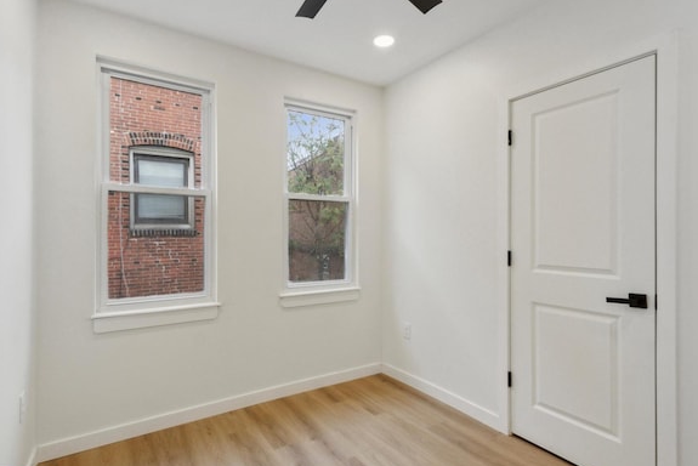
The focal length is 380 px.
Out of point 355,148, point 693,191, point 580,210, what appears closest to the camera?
point 693,191

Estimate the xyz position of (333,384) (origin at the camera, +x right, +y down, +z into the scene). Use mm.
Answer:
(-137, 1315, 3298)

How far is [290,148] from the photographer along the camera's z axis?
3.21 meters

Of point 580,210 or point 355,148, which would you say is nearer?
point 580,210

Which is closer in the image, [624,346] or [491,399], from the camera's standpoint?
[624,346]

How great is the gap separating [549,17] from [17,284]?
3180 mm

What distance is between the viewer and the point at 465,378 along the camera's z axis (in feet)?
9.10

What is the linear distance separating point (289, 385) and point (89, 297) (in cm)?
157

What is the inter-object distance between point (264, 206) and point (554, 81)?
6.98ft

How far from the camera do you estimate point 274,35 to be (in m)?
2.70

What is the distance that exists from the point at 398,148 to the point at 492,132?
100cm

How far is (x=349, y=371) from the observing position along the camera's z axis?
134 inches

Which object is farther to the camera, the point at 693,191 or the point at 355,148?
the point at 355,148

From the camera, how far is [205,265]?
281 cm

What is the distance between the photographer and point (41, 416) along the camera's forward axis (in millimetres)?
2205

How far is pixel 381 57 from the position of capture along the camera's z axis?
3.01 m

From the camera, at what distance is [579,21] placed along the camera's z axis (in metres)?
2.11

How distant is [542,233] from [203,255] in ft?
7.56

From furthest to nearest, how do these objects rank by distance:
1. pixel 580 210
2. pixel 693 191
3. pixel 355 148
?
pixel 355 148 → pixel 580 210 → pixel 693 191

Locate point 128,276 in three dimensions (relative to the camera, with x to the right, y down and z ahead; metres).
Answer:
(-1.47, 0.29, 2.54)

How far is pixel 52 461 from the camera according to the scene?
2188 mm

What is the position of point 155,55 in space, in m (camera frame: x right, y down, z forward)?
(-1.29, -1.19, 2.57)

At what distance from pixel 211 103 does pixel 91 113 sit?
2.49 ft
